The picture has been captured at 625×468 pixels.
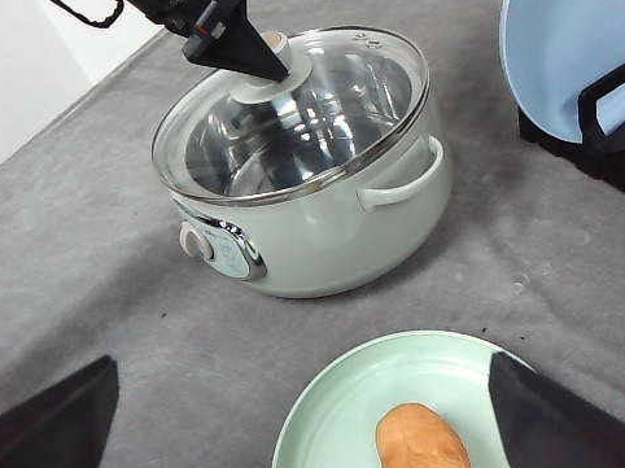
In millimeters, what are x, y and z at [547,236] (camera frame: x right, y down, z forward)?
(197, 2, 495)

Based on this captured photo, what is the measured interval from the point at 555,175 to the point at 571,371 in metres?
0.198

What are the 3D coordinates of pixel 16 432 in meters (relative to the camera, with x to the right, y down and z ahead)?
(-0.046, 0.031, 0.090)

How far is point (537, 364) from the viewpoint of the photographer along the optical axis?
424 millimetres

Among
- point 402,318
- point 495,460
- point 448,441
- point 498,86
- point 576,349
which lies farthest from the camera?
point 498,86

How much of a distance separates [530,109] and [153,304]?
15.62 inches

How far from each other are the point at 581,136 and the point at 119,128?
61.7 centimetres

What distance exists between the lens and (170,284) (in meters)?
0.595

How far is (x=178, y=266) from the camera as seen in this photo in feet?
2.003

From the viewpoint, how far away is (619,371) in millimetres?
404

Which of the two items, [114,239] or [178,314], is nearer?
[178,314]

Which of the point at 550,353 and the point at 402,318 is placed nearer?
the point at 550,353

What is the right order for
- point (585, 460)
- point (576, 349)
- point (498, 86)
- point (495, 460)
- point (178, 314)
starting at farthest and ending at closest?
1. point (498, 86)
2. point (178, 314)
3. point (576, 349)
4. point (495, 460)
5. point (585, 460)

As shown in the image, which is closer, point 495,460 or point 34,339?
point 495,460

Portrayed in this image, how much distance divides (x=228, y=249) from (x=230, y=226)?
0.078ft

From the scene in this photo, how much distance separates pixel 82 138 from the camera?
0.866m

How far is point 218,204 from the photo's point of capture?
44.5 cm

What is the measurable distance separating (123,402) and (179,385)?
2.07 inches

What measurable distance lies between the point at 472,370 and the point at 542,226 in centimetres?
15.7

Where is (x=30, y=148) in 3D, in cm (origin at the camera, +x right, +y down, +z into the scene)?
(-43.0, -13.1, 89.3)

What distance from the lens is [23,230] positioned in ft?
2.449

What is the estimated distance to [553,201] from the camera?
0.519 meters

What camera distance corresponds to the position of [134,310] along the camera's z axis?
58.6cm
